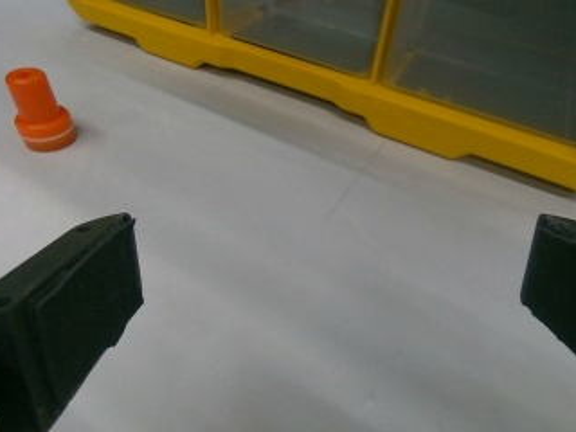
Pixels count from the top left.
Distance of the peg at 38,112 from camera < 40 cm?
Yes.

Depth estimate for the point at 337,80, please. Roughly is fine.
The camera is 23 cm from the point at 337,80.

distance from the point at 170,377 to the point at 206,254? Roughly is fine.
The distance is about 5 cm.

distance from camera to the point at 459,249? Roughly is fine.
Maybe 18 cm.

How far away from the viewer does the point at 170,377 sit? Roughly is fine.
13 cm or so.

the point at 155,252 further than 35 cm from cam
No.

